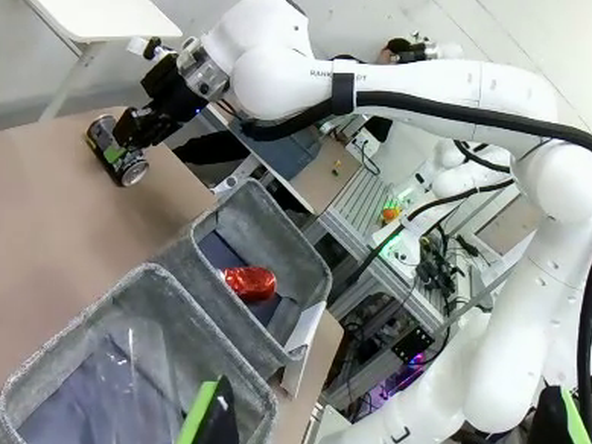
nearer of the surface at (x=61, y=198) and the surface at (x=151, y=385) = surface at (x=151, y=385)
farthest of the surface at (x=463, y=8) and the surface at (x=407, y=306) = surface at (x=463, y=8)
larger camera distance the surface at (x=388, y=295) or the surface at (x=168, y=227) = surface at (x=388, y=295)
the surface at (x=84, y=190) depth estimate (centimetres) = 75.7
